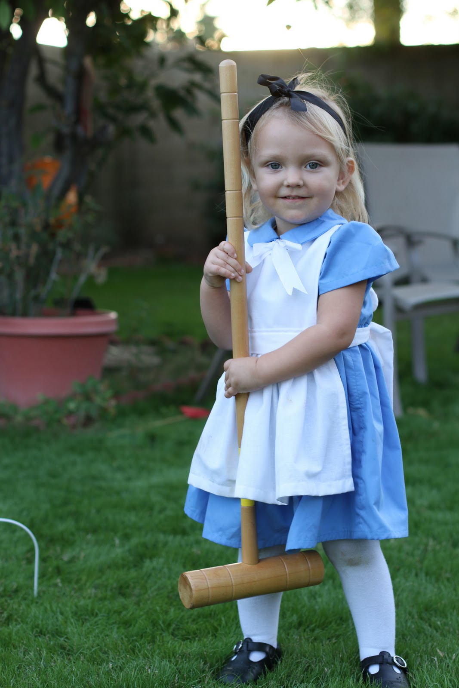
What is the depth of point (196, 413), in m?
3.469
